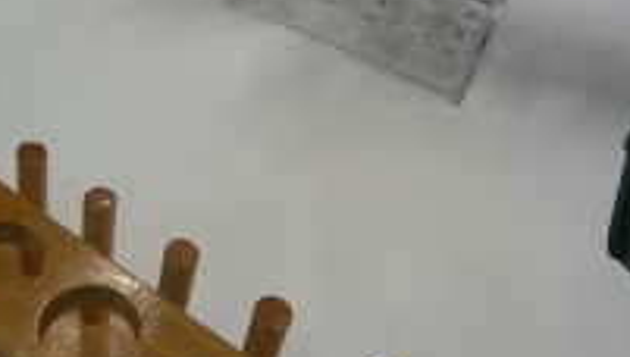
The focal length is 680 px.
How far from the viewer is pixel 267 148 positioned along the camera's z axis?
0.334 metres

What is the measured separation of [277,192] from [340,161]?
41 mm

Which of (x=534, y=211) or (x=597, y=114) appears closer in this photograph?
(x=534, y=211)

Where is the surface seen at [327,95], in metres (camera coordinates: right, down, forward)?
(0.006, -0.046, 0.373)

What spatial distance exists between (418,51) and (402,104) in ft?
0.108

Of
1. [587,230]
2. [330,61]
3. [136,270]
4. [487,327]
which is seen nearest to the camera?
[136,270]

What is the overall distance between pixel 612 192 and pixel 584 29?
0.166 meters

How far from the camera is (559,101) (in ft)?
1.364

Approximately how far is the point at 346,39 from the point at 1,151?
20.6cm

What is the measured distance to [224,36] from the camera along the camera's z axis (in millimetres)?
392

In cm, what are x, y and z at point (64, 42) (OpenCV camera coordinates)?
(-13.7, -7.4, 35.4)

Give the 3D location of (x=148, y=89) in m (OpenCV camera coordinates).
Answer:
(-0.087, -0.046, 0.344)

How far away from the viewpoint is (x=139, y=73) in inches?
13.80

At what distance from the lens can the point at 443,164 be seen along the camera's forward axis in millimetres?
354

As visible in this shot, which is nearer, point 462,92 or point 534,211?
point 534,211

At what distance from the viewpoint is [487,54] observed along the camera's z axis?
1.435 feet

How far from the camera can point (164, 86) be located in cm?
34.8

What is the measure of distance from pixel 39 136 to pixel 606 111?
0.318 m

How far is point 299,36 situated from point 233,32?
1.60 inches

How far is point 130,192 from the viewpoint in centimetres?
29.3

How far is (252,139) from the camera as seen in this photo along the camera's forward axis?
13.22 inches

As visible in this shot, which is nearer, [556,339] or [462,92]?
[556,339]

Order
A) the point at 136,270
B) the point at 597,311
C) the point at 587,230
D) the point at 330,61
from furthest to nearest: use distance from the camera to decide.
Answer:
the point at 330,61, the point at 587,230, the point at 597,311, the point at 136,270
